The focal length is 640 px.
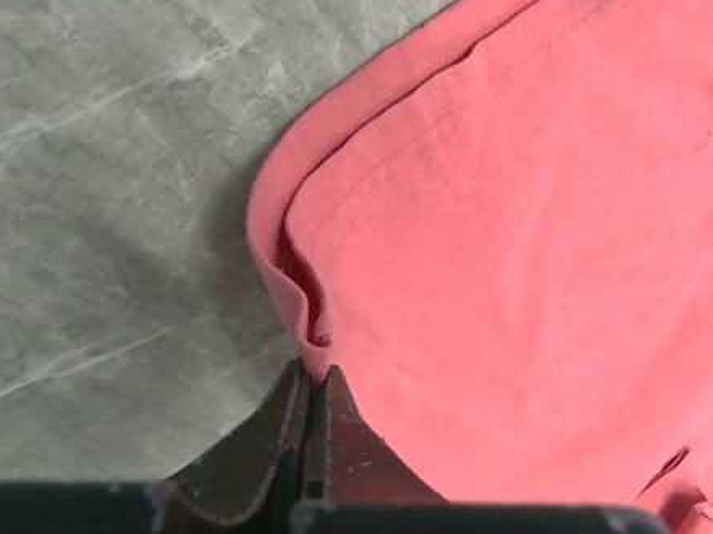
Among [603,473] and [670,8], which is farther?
[603,473]

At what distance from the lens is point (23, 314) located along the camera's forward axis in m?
0.169

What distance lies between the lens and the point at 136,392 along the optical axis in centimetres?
19.7

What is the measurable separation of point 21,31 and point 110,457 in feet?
0.423

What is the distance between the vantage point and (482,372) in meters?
0.268

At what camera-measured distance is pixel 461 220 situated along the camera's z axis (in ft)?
0.751

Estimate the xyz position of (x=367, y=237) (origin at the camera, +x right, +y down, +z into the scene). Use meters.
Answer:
(0.004, -0.010, 0.213)

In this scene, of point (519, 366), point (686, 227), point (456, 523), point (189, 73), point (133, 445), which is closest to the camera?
point (456, 523)

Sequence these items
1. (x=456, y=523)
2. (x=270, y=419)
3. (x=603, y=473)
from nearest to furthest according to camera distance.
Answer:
1. (x=456, y=523)
2. (x=270, y=419)
3. (x=603, y=473)

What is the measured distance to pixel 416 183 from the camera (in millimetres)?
214

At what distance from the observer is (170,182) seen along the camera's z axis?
17.6cm

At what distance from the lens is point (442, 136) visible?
0.694 feet

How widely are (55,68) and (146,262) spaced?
56 mm

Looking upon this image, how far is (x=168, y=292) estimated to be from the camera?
0.619ft

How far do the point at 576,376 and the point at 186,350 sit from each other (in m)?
0.194

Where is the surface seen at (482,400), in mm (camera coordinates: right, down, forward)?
(55, 59, 276)

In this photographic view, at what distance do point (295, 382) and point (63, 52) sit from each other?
97 mm

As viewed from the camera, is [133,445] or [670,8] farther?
[670,8]

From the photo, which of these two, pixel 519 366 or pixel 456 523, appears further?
pixel 519 366

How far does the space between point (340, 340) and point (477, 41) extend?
0.109m

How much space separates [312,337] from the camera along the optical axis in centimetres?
17.0

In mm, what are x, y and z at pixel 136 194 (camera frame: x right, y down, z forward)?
(-60, -20, 172)

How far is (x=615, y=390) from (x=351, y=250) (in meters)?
0.193
